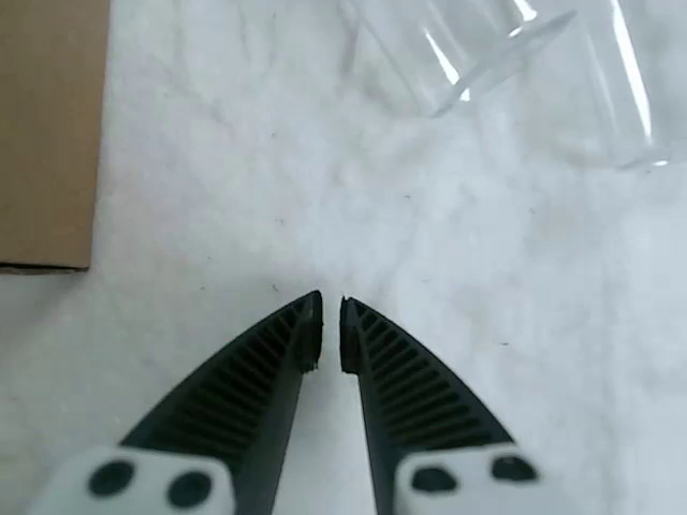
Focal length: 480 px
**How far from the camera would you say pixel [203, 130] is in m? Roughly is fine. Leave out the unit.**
0.18

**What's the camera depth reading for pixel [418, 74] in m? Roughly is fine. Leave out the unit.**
0.18

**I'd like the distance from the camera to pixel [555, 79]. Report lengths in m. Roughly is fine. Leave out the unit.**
0.19

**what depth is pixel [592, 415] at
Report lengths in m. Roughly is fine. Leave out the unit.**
0.18

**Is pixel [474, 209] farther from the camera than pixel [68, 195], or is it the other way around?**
pixel [474, 209]

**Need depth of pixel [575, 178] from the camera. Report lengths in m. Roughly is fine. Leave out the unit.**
0.19

